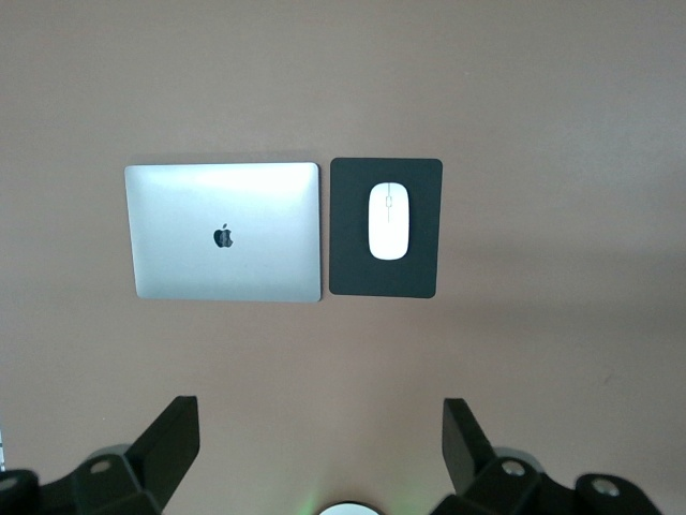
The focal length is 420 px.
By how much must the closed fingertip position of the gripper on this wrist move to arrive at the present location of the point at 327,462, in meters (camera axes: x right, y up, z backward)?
(-0.022, -0.280, -0.542)

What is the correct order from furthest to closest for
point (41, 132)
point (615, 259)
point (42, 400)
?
point (42, 400) → point (41, 132) → point (615, 259)

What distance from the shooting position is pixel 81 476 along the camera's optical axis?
0.330 ft

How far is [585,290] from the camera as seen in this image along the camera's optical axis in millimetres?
614

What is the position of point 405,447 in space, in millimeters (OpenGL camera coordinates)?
(99, -309, -688)

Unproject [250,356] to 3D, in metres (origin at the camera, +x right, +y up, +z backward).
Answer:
(-0.158, -0.155, -0.682)

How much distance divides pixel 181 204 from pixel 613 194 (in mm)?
638

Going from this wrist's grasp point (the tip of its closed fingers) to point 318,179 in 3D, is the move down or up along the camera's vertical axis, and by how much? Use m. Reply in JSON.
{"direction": "up", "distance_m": 0.183}

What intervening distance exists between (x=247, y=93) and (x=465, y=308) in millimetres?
458

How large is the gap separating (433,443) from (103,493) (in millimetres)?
668

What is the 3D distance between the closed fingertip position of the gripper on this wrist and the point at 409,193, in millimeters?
488

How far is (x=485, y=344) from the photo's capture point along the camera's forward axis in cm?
64.4

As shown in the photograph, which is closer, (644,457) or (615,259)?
(615,259)

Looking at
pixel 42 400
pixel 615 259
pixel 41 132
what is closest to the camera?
pixel 615 259

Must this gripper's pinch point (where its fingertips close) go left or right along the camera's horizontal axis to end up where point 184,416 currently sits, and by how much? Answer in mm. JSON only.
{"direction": "left", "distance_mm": 43}

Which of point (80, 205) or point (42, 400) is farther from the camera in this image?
point (42, 400)

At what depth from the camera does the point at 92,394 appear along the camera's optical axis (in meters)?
0.723

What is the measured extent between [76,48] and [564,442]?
3.188ft

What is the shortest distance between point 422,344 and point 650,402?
0.360 meters

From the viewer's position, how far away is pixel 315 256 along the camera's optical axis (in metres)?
0.634

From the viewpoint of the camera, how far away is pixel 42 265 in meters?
0.687

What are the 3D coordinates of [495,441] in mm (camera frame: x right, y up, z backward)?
(243, -291, -671)

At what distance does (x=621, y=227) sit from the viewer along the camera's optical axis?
59.4 cm

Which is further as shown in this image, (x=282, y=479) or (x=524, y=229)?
(x=282, y=479)

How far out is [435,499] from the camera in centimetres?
70.1

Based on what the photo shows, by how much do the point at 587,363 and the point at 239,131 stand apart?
63.6 centimetres

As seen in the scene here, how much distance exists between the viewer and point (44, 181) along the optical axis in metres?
0.661
